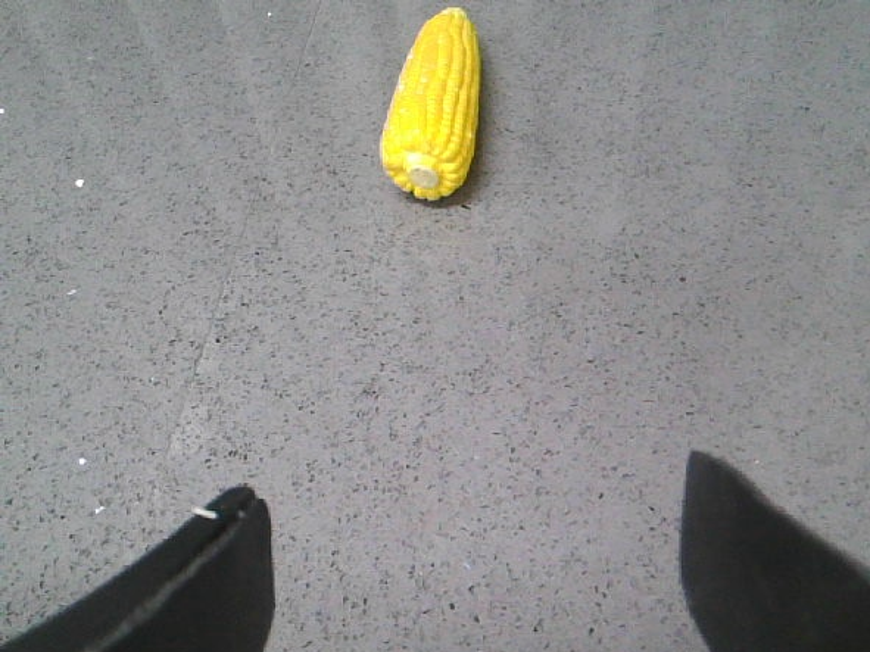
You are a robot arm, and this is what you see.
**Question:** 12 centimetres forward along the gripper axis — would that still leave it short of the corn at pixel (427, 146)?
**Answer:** Yes

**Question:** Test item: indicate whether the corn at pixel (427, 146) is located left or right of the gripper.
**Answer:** Left, no doubt.

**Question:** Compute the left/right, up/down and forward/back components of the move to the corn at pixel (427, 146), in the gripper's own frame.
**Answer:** It's 2.6 centimetres left, 3.0 centimetres up and 30.0 centimetres forward in the gripper's frame.

